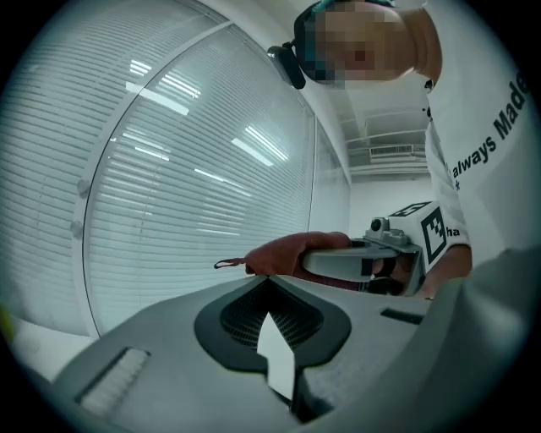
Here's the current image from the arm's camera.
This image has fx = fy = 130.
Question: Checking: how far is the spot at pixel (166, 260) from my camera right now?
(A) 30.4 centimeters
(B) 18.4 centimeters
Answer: A

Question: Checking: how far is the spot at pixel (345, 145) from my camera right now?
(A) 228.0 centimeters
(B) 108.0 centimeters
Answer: A

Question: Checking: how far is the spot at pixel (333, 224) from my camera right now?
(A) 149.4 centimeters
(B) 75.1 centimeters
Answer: A

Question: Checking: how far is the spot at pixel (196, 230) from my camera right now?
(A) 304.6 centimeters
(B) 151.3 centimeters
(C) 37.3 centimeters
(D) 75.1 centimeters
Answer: C

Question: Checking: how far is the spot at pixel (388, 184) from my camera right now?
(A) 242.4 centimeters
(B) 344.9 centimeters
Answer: A

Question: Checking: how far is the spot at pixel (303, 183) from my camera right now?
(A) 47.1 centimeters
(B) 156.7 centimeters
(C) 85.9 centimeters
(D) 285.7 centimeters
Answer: C

